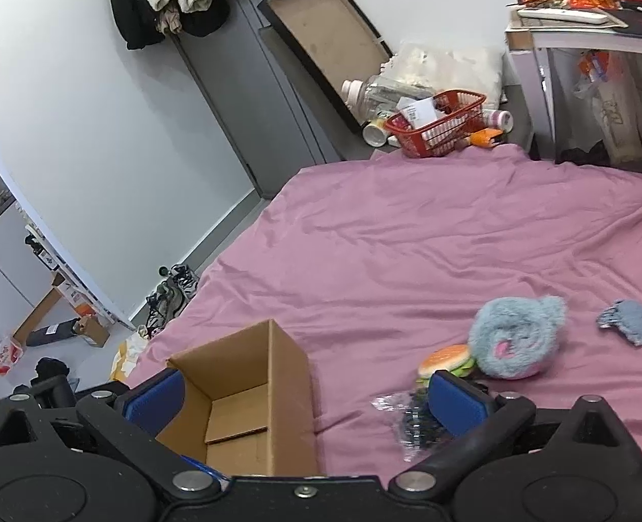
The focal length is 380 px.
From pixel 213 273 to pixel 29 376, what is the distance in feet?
5.852

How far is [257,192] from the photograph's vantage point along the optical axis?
6.281 ft

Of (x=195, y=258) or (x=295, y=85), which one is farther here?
(x=195, y=258)

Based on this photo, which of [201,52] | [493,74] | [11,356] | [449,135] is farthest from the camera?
[11,356]

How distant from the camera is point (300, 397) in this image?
36.0 cm

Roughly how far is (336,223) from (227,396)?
0.332m

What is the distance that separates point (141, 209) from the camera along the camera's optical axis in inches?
56.67

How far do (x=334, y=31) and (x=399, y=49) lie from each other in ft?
0.711

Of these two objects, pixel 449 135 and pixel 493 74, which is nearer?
pixel 449 135

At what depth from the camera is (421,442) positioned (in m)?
0.277

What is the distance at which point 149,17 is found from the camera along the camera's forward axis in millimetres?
1088

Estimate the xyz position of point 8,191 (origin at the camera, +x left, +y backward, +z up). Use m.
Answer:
(2.073, -1.868, 0.500)

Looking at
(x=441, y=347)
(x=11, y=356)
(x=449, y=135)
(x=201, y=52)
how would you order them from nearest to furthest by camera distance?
(x=441, y=347) → (x=449, y=135) → (x=201, y=52) → (x=11, y=356)

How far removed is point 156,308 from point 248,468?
1160 millimetres

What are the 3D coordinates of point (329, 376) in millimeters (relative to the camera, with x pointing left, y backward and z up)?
(-10, -423, -132)

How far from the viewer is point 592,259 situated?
36.9 centimetres

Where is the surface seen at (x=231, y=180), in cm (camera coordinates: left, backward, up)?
(43.1, -178.6, 39.5)

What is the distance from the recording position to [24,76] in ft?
3.107

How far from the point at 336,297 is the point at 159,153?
1.286m

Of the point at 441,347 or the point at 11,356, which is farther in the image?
the point at 11,356

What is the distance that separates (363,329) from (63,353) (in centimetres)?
182.4

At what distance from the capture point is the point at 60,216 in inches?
46.21

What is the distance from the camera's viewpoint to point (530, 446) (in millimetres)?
74
